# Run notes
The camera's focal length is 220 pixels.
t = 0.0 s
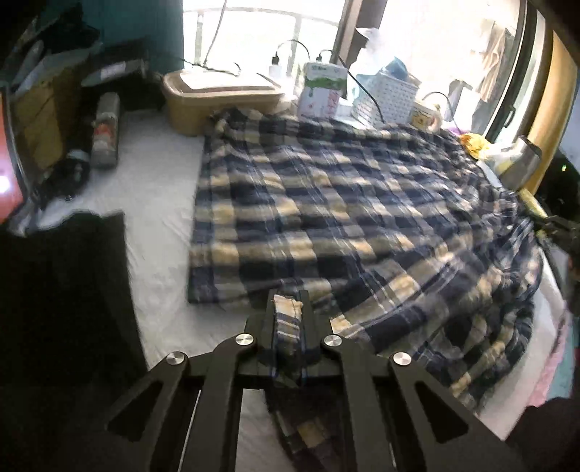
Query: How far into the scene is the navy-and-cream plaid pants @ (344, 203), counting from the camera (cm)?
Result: 20.7 cm
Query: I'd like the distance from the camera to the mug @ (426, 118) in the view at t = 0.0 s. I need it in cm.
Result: 35.5 cm
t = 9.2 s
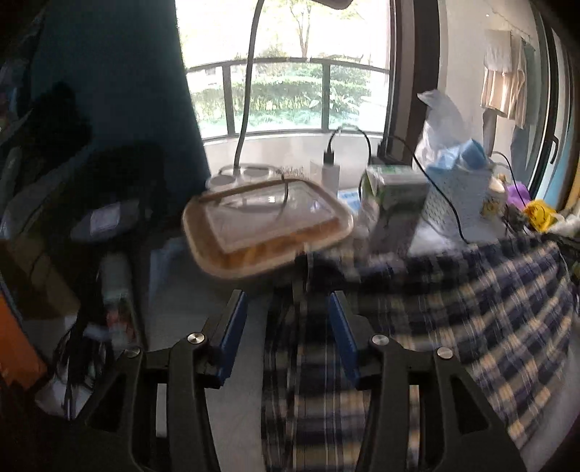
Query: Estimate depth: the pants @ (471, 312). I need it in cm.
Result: 17.5 cm
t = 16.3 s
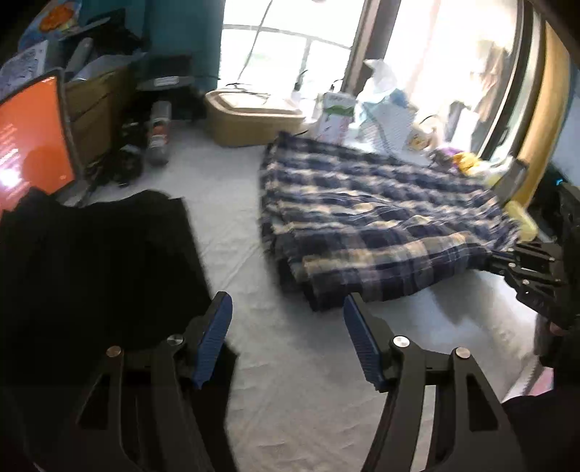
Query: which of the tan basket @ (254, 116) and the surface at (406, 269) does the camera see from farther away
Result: The tan basket @ (254, 116)
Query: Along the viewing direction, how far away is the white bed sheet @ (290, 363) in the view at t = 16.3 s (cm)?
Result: 12.8 cm
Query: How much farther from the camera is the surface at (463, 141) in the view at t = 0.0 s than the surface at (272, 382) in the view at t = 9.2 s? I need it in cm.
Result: 22.7 cm
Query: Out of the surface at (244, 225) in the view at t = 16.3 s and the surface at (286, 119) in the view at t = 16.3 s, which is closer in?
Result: The surface at (244, 225) in the view at t = 16.3 s
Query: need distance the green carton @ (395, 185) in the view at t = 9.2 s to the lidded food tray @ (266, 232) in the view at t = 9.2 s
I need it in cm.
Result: 14.4 cm
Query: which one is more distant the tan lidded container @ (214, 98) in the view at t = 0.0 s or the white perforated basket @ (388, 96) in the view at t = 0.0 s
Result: The white perforated basket
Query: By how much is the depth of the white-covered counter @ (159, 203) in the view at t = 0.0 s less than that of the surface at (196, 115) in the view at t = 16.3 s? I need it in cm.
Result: 17.3 cm
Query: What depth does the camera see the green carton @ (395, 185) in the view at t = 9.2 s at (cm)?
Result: 21.1 cm
